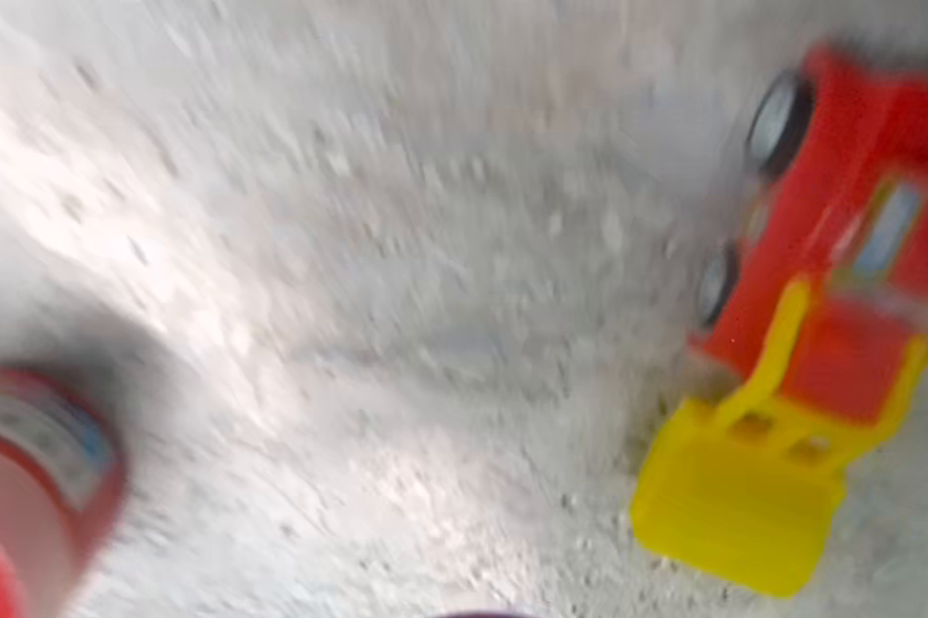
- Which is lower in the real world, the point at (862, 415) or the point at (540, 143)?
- the point at (540, 143)
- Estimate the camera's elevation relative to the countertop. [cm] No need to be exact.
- about 13 centimeters
